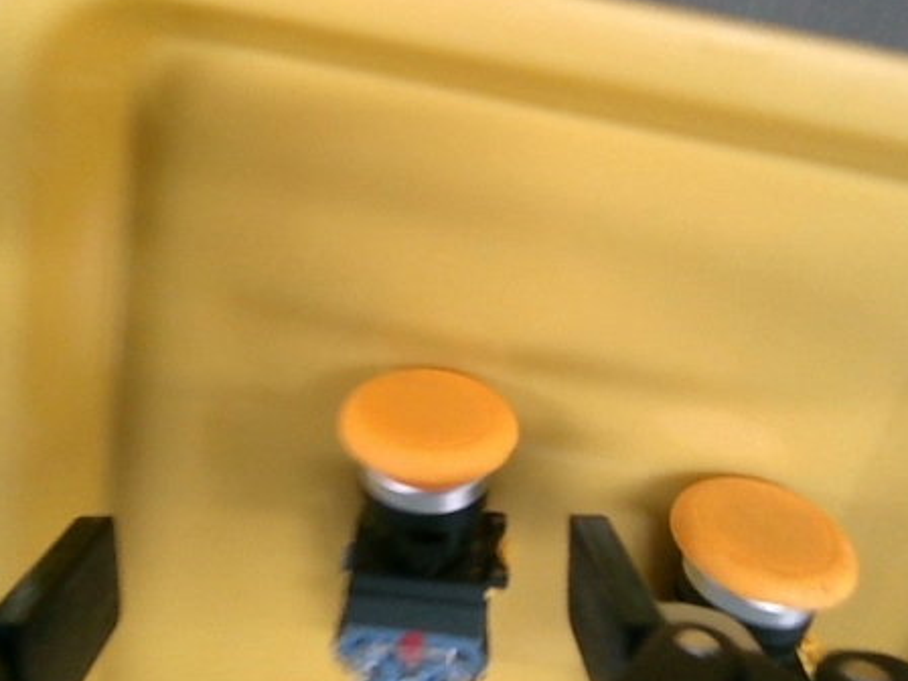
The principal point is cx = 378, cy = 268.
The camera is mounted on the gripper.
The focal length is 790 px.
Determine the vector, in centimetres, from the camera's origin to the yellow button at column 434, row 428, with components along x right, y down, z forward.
(1.2, 3.4, 16.8)
